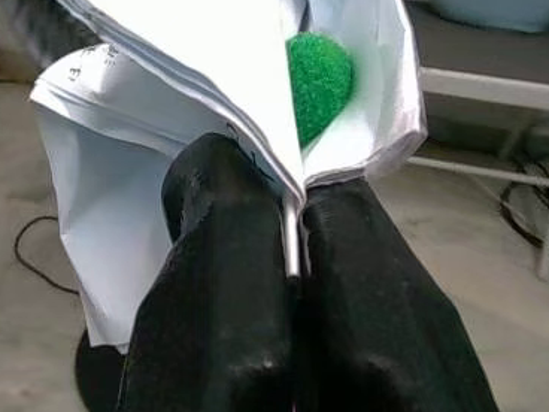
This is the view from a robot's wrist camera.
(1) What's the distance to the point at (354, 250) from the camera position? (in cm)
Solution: 6.8 centimeters.
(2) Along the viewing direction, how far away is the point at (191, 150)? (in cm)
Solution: 8.8 centimeters.
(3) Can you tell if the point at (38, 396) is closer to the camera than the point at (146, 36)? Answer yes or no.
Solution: No.
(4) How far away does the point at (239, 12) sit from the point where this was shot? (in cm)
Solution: 8.4 centimeters.
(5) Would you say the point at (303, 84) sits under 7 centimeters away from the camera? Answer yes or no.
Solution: No.
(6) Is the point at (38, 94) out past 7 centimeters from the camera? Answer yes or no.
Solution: Yes.
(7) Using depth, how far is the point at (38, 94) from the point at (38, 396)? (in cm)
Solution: 90.5 centimeters.
